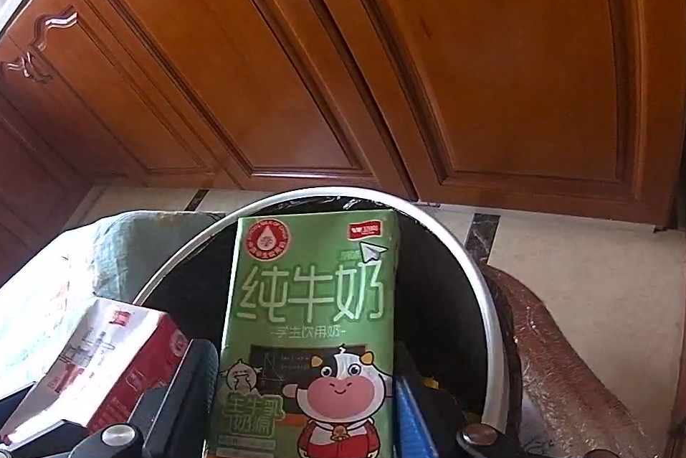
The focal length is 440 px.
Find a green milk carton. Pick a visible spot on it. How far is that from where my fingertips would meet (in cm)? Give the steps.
Where the fingertips would meet: at (295, 357), depth ≈ 12.9 cm
Green milk carton: at (302, 429), depth ≈ 9.8 cm
Ahead = object depth - fingertip depth = 9.8 - 12.9 = -3.1 cm
Right of the fingertips ≈ 0.1 cm
Down from the fingertips ≈ 0.9 cm
Straight-line distance = √(ahead² + right² + down²) = √((-3.1)² + 0.1² + 0.9²) = 3.2 cm
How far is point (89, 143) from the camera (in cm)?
133.4
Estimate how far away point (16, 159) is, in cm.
144.8
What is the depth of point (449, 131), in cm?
62.1
